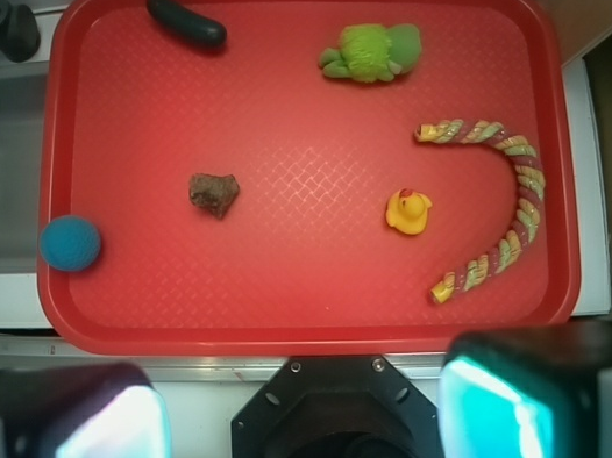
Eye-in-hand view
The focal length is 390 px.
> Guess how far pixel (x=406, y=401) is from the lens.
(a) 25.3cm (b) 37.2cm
a
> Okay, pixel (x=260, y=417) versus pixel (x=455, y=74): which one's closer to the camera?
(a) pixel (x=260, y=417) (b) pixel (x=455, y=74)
a
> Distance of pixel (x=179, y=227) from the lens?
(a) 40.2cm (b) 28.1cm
b
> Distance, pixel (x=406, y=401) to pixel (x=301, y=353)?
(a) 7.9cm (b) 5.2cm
a
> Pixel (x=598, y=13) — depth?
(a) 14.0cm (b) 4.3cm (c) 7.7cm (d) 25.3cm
d
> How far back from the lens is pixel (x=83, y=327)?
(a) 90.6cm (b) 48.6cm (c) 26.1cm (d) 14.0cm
c
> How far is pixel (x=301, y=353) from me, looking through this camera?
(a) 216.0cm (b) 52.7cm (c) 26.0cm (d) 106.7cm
c
